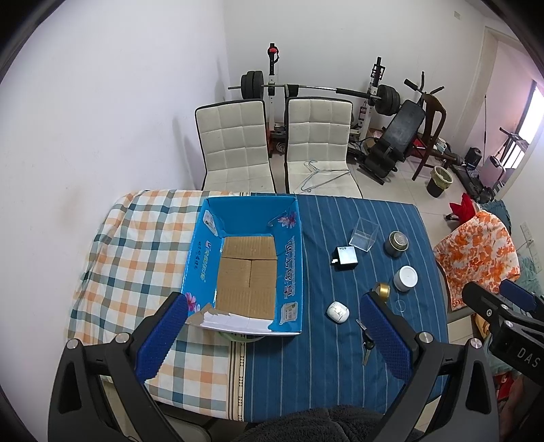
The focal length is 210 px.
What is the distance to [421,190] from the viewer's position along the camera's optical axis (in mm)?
1764

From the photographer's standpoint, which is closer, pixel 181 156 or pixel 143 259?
pixel 143 259

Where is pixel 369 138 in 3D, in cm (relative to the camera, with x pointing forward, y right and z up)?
(188.0, 101.7, 98.1)

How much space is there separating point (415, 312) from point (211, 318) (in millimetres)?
550

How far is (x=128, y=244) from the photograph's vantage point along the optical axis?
1.919ft

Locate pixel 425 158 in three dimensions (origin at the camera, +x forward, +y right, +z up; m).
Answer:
(1.608, 1.545, 0.737)

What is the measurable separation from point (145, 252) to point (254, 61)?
2078 mm

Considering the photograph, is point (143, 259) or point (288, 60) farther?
point (288, 60)

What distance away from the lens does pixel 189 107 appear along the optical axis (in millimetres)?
1134

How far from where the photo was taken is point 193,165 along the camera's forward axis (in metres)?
1.355

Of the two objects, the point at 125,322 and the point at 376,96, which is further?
the point at 376,96

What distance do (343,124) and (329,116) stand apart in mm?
102

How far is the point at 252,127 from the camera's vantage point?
42.51 inches

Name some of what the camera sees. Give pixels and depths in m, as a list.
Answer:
- open blue cardboard box [292, 258]: 0.483 m
- checked cloth [135, 245]: 0.592 m

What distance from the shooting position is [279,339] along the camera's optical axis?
45.0 cm

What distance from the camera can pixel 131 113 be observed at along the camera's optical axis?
623 mm

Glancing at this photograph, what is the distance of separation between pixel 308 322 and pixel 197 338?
277 mm

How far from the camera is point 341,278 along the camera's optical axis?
0.533 metres
